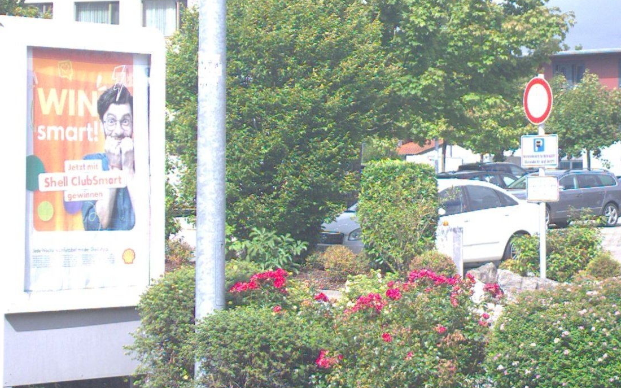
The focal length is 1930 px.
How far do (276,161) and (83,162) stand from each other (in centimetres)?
1308

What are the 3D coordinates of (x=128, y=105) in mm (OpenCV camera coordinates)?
(-1292, -622, 13754)

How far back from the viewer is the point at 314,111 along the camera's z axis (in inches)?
1037

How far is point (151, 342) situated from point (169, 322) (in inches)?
46.5

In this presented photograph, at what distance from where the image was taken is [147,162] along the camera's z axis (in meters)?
13.8

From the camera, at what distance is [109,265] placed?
44.6ft

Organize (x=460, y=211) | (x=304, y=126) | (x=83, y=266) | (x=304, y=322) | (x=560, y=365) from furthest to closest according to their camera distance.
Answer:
(x=460, y=211) → (x=304, y=126) → (x=83, y=266) → (x=304, y=322) → (x=560, y=365)

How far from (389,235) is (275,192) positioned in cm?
272

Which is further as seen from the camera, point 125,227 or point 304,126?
point 304,126

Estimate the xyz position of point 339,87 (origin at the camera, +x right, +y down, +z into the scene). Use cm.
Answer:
(39, -145, 2637)

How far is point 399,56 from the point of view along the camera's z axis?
90.2 ft

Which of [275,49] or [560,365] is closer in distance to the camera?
[560,365]

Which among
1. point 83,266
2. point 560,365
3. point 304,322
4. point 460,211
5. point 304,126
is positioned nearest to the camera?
point 560,365

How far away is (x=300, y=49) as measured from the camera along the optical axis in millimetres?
26455

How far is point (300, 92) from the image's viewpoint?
26.4 metres

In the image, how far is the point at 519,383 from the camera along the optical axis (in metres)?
10.5

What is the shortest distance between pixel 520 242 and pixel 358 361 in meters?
18.7

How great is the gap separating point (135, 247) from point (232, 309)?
5.79 ft

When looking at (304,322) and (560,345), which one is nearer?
(560,345)

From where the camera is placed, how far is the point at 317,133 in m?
26.4

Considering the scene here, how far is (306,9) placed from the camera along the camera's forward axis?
2654 centimetres

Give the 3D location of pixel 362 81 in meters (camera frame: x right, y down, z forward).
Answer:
(0.72, -1.55, 26.87)

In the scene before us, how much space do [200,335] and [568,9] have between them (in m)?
21.1
